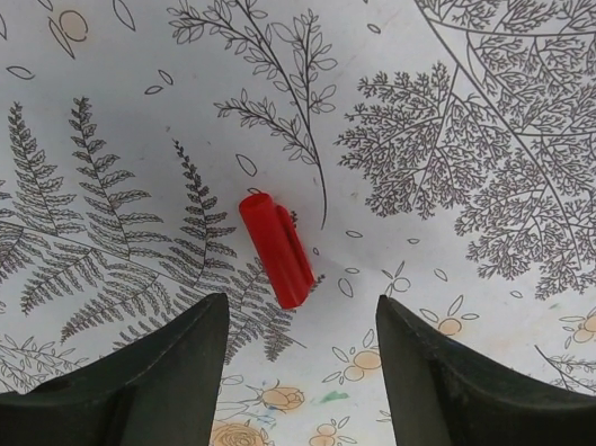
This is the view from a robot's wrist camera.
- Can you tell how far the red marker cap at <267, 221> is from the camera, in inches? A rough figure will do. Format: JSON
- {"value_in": 6}
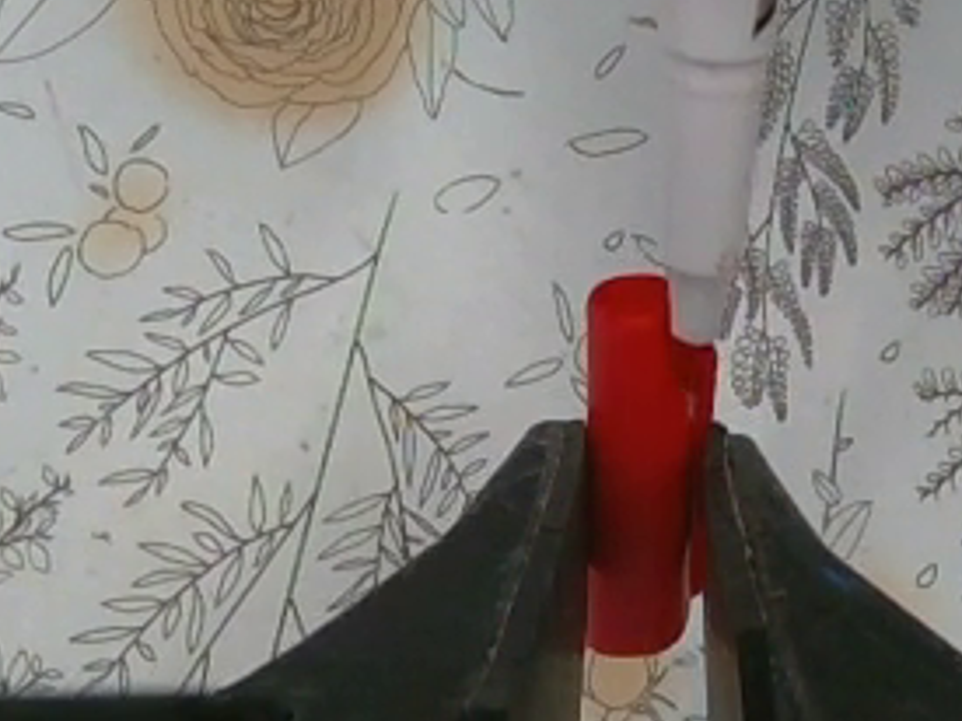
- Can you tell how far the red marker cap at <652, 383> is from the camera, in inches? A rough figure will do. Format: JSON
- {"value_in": 5}
